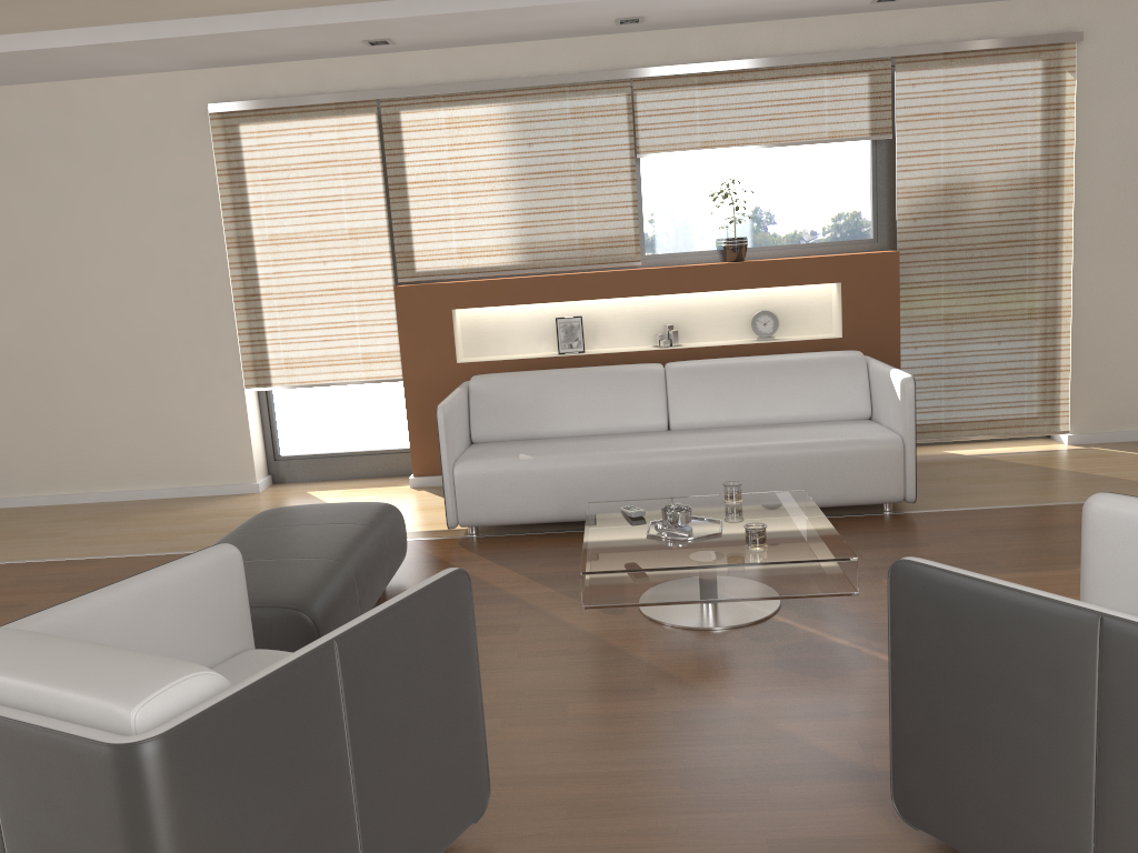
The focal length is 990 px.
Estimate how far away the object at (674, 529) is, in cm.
357.8
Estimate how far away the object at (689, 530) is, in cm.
363.1
